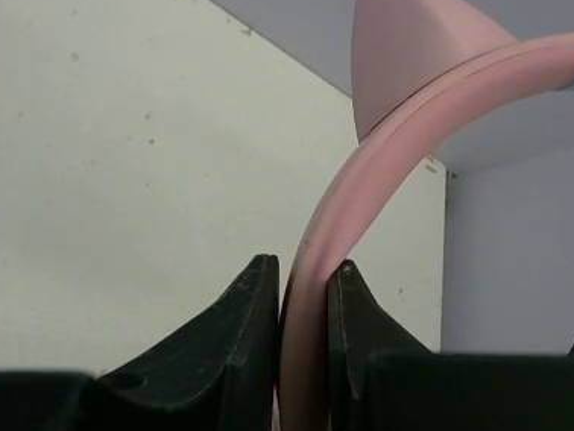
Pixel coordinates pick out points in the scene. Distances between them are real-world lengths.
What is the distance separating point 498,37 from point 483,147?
0.868m

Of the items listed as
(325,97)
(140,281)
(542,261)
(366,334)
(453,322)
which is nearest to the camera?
(366,334)

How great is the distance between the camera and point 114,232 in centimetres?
57.0

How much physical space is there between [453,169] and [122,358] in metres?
0.684

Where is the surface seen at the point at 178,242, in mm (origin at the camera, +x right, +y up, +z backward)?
(-110, -27, -615)

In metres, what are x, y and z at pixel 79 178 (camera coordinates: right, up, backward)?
(-0.190, 0.034, -0.557)

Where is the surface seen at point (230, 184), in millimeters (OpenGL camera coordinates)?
(-63, 35, -675)

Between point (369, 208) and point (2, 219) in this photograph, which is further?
point (2, 219)

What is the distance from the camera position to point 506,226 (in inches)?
37.11

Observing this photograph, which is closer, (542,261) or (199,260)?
(199,260)

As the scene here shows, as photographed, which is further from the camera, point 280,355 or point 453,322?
point 453,322

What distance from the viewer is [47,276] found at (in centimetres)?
52.0

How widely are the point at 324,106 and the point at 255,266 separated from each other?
0.699 metres

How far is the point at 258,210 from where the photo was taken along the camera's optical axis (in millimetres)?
699

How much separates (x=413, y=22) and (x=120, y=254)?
48.2cm

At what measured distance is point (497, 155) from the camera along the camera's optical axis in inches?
37.89

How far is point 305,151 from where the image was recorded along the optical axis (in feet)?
2.535

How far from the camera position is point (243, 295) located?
11.6 cm

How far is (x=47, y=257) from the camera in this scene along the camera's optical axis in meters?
0.523

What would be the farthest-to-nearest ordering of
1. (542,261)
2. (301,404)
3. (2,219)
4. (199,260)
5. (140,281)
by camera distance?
1. (542,261)
2. (199,260)
3. (140,281)
4. (2,219)
5. (301,404)

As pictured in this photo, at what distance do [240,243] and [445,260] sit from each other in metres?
0.467

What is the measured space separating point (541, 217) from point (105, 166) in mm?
659

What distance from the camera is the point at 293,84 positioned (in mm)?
782
